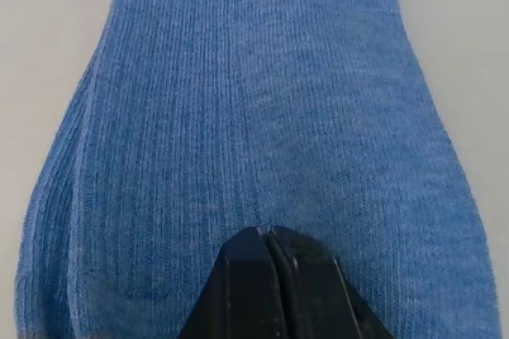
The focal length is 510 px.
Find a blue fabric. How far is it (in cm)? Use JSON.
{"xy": [252, 92], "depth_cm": 11.5}
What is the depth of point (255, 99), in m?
0.114
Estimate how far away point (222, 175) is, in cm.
10.5
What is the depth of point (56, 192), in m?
0.099
